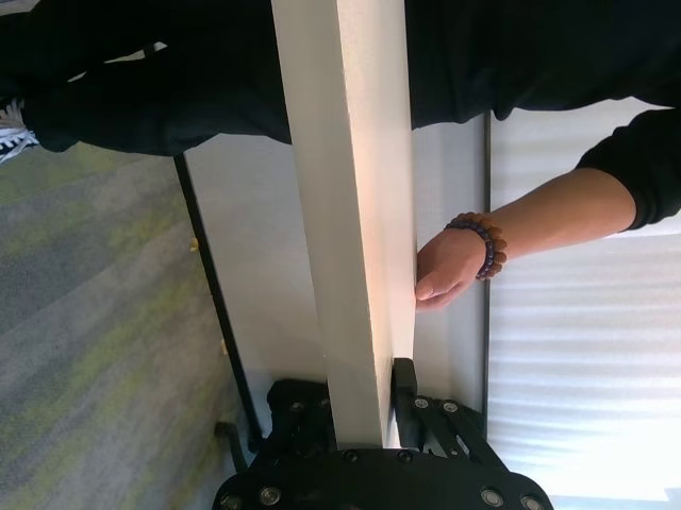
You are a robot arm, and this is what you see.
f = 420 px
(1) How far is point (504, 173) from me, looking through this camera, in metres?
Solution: 1.2
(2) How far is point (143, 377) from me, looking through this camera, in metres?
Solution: 1.1
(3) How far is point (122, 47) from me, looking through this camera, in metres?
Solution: 0.6
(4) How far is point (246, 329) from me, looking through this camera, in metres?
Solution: 1.5
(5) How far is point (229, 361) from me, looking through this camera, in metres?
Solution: 1.6
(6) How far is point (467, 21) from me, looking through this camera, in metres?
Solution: 0.5
